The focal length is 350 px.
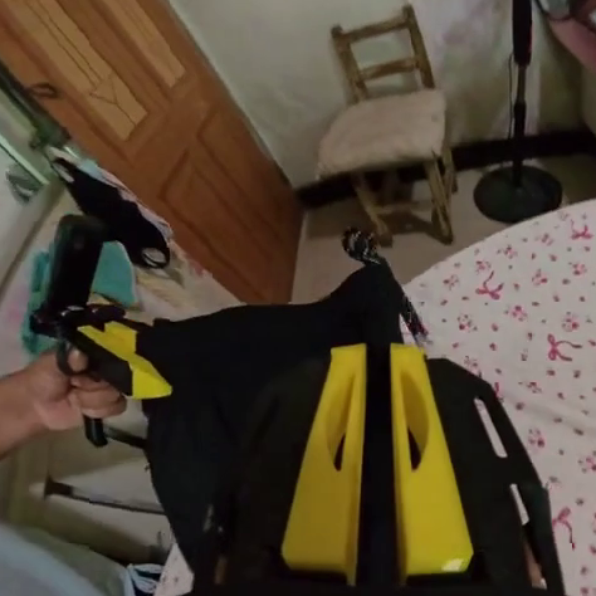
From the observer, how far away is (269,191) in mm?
1599

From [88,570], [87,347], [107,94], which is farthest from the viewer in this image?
[107,94]

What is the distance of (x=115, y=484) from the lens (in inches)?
22.06

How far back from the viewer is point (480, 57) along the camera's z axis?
1.050 m

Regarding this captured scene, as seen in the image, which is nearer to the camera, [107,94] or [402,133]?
[107,94]

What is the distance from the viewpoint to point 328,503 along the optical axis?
63 millimetres

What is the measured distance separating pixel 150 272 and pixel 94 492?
415mm

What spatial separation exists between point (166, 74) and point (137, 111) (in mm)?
237

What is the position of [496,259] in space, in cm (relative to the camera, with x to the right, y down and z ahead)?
(20.1, -4.5, 32.5)

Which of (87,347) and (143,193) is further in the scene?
(143,193)

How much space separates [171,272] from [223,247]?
1.720ft

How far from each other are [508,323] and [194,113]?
1.306 metres

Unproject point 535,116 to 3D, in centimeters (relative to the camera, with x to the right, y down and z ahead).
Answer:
(91.8, -79.7, 114.2)

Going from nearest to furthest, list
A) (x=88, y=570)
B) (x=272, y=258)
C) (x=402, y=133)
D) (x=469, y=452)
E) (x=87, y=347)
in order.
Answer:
(x=469, y=452) < (x=87, y=347) < (x=88, y=570) < (x=402, y=133) < (x=272, y=258)

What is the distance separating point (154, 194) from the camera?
3.312 ft

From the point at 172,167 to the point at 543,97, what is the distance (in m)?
1.399

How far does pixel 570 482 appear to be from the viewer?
18.4cm

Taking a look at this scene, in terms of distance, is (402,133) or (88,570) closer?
(88,570)

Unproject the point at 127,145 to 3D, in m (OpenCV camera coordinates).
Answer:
(-0.497, -0.439, 0.931)

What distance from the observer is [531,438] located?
21.9cm

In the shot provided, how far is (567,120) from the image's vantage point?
1.101 m

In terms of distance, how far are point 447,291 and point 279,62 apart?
137.9 cm

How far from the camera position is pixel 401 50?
1.125 meters
